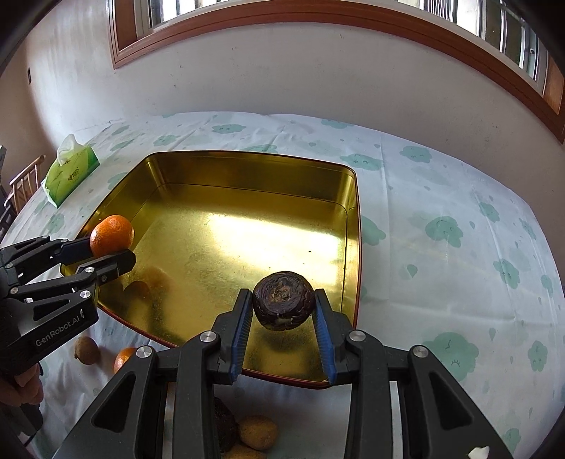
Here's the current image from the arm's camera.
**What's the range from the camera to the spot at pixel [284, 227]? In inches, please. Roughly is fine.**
8 inches

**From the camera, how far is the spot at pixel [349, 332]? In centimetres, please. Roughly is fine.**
8 centimetres

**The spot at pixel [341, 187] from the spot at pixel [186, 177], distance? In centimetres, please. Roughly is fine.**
18 centimetres

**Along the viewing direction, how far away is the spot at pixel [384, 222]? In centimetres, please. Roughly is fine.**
21 centimetres

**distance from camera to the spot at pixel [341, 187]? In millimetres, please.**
201 millimetres

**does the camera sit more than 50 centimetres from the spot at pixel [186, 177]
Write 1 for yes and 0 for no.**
0

